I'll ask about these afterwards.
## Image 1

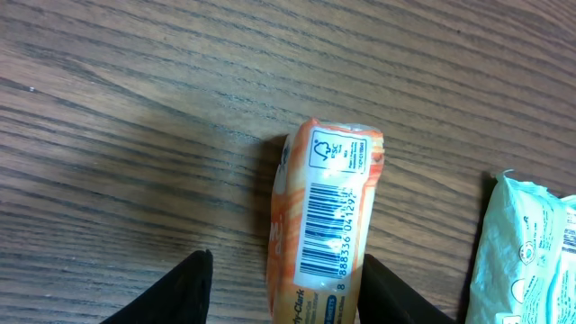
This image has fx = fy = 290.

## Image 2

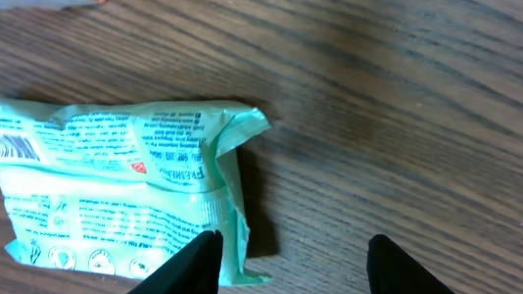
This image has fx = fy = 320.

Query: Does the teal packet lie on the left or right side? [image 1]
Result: Right.
